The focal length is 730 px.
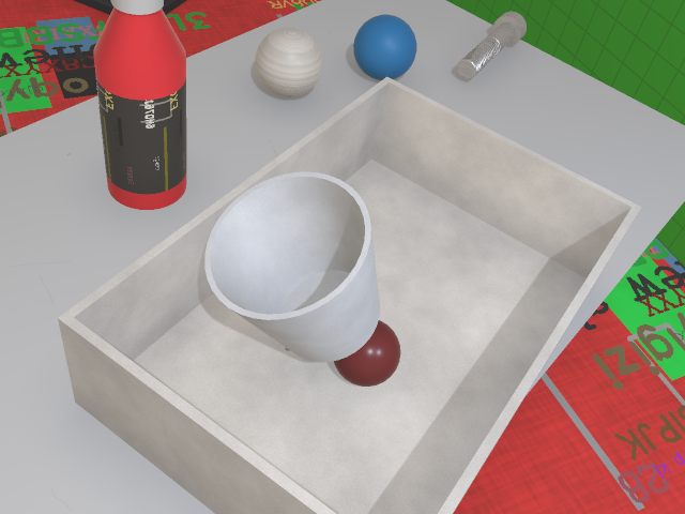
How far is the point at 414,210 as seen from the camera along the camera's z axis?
0.550 metres

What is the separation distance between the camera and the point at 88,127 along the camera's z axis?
1.845 ft

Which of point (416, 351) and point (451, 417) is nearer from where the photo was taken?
point (451, 417)

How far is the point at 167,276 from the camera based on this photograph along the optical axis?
40.7 cm

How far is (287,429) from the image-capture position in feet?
1.339

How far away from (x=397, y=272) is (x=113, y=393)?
215mm

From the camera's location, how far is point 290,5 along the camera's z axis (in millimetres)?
739

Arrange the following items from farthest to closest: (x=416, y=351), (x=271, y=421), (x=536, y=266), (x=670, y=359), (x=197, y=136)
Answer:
(x=197, y=136), (x=536, y=266), (x=670, y=359), (x=416, y=351), (x=271, y=421)

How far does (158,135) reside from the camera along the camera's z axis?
1.539 feet

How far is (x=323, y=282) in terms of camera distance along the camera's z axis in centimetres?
42.9

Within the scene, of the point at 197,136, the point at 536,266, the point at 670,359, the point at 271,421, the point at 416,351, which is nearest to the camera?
the point at 271,421

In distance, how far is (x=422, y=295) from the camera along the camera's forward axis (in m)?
0.493

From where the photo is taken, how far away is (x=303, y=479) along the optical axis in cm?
39.0

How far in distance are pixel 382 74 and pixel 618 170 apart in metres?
0.220

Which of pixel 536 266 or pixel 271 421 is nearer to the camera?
pixel 271 421

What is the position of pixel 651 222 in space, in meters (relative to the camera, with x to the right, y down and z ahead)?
(0.248, -0.028, 0.588)

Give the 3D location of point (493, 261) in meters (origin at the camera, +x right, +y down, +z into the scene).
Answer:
(0.109, 0.003, 0.525)

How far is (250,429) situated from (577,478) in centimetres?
18.8

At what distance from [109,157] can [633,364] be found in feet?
1.226

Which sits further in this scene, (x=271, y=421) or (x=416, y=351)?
(x=416, y=351)

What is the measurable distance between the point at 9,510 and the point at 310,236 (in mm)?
206

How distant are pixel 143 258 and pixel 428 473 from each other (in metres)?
0.193

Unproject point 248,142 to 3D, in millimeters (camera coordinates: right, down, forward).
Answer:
(-74, -90, 580)
